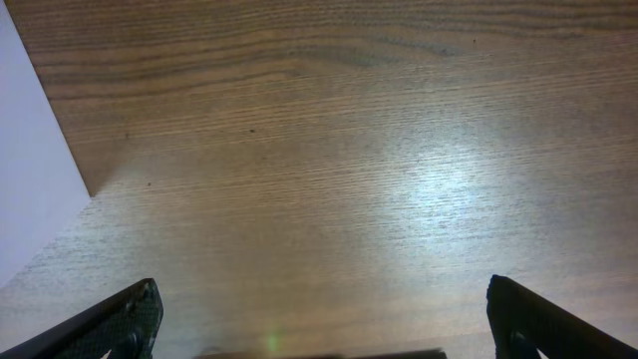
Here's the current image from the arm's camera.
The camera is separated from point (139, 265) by 28 centimeters.
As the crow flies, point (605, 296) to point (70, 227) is 49 centimeters.
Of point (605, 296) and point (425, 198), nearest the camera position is point (425, 198).
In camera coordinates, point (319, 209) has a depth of 25 centimeters.
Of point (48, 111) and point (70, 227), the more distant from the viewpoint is point (70, 227).
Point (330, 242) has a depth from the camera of 27 centimeters.
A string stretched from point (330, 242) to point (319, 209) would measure 3 centimeters.
